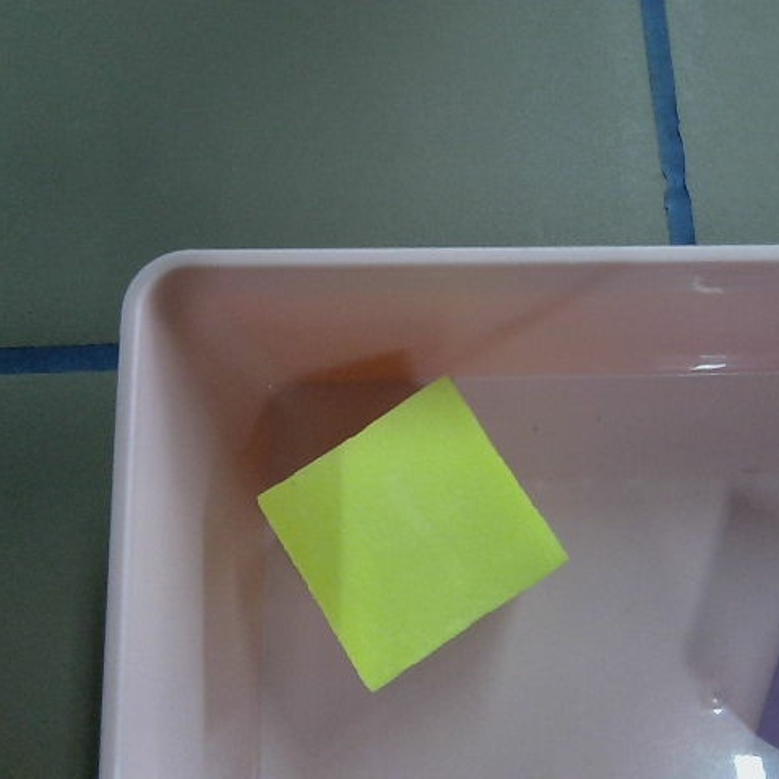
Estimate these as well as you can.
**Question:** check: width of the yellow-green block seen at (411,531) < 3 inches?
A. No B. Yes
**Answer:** B

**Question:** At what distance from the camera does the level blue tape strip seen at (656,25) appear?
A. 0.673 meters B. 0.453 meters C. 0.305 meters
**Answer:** C

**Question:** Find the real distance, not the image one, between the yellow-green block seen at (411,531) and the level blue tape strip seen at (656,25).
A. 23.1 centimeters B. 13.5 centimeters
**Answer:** A

